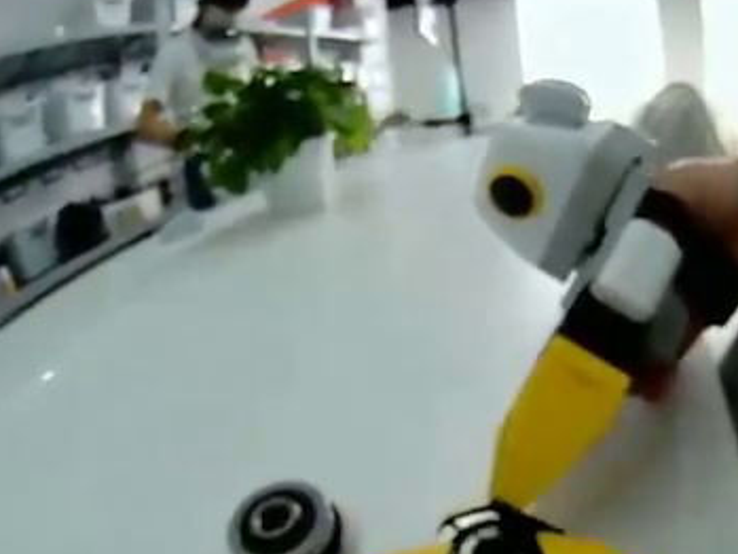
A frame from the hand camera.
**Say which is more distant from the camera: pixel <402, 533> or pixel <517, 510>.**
Pixel <402, 533>

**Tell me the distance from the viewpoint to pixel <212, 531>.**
Approximately 16.4cm

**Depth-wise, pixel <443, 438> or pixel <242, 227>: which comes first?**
Pixel <443, 438>

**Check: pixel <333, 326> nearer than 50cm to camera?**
Yep

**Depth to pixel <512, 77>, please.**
Approximately 463.8cm

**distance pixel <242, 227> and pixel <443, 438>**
Approximately 74.7cm

